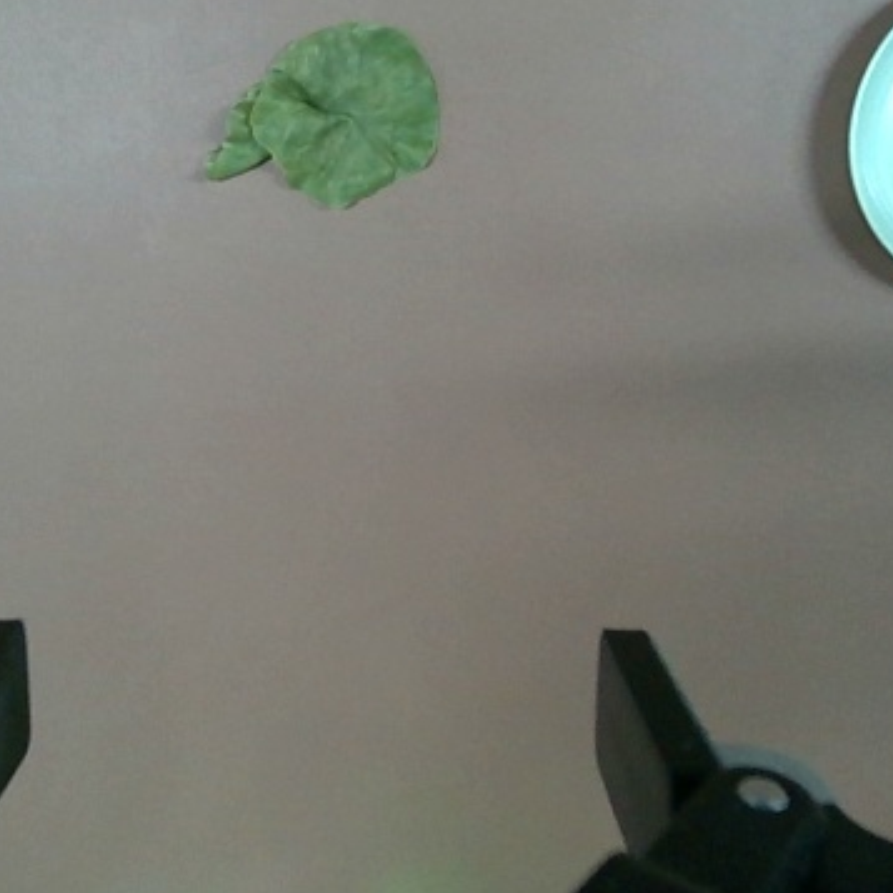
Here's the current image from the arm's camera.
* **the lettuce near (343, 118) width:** 12.0 centimeters
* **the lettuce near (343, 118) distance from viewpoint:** 59.1 centimeters
